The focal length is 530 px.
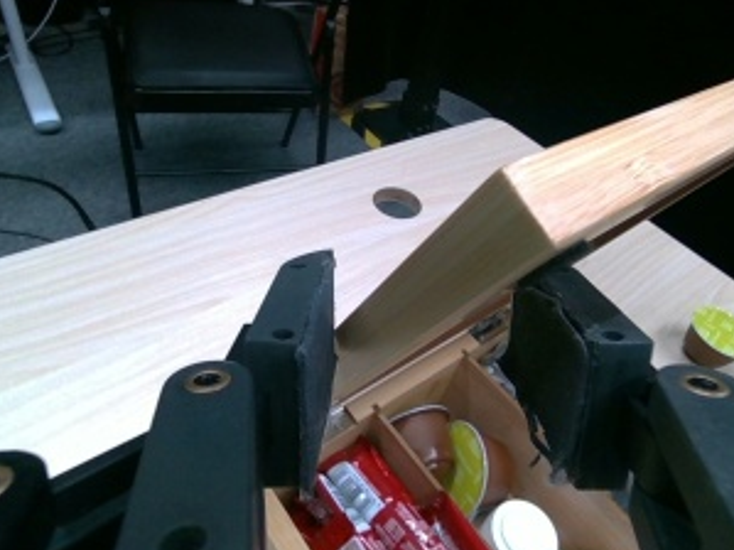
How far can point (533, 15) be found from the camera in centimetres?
139.5

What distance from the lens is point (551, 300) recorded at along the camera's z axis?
0.274 feet

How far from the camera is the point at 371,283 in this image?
44.9 centimetres

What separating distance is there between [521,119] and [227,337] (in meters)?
1.344

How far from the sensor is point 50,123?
1490mm

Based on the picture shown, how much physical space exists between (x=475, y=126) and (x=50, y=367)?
53.5 cm

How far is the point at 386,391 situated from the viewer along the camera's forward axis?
29.2 centimetres

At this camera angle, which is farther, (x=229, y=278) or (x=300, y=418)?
(x=229, y=278)

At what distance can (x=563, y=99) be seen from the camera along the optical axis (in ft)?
4.447

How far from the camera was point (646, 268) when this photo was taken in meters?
0.525

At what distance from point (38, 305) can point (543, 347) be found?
39.2cm

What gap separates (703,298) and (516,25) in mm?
1193

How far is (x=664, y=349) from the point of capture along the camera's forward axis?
1.484 feet

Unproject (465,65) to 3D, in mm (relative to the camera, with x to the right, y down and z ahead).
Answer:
(317, -676, 1696)

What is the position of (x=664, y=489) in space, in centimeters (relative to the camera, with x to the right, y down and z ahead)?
(3.8, 2.7, 6.7)

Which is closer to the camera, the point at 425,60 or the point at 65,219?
the point at 65,219

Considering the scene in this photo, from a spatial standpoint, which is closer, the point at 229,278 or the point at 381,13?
the point at 229,278
